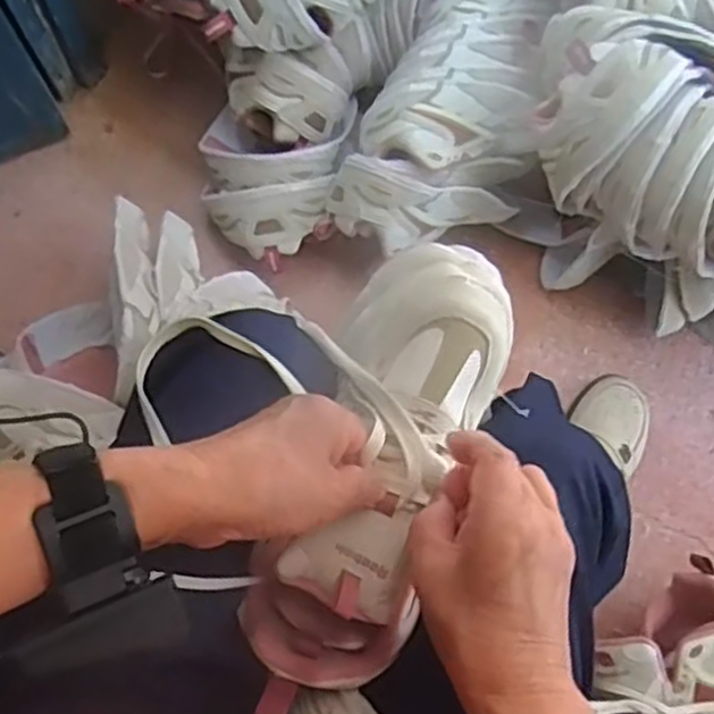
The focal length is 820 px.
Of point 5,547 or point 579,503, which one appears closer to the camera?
point 5,547

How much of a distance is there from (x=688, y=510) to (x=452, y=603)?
0.678m

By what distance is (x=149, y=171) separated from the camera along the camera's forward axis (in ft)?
3.306

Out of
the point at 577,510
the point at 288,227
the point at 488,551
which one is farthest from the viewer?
the point at 288,227

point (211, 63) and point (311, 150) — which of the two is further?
point (211, 63)

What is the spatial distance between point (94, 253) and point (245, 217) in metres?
0.207

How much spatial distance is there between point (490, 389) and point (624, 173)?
16.85 inches

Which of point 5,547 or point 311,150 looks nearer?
point 5,547

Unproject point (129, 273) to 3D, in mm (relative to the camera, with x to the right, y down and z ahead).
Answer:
(-222, -82, 795)

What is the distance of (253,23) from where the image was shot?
836 mm

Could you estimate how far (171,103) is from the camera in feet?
3.408

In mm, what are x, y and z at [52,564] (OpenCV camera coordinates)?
(-115, 79, 303)

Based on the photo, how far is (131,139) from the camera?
1.020 m

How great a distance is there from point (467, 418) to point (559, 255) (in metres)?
0.583

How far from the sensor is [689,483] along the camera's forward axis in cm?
94.6

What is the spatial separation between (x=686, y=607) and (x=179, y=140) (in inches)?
30.85

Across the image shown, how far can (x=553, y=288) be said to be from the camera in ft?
3.230

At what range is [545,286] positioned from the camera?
99.1 cm

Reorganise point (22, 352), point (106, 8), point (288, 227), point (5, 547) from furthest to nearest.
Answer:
point (106, 8)
point (288, 227)
point (22, 352)
point (5, 547)

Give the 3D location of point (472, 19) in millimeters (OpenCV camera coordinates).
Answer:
(128, -373, 919)

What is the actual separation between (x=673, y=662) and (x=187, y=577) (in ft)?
1.798

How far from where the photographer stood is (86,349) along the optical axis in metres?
0.856

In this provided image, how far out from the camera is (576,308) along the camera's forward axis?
1005mm
